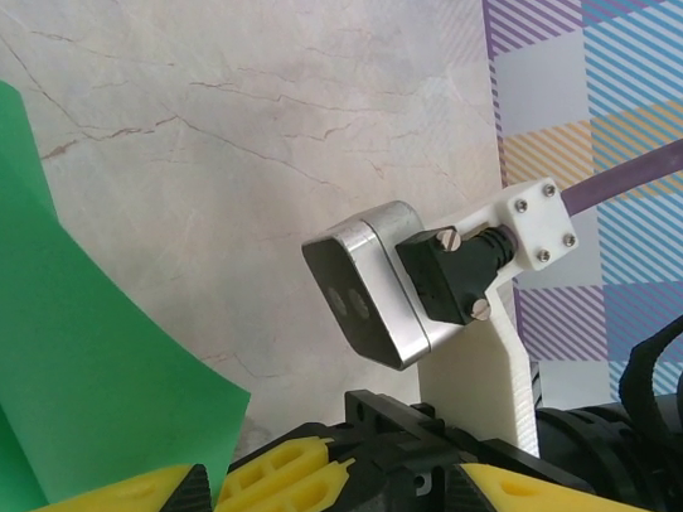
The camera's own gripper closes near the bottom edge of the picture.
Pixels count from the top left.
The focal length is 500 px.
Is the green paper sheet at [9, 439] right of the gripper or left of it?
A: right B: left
B
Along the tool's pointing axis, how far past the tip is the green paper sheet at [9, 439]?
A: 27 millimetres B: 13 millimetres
A
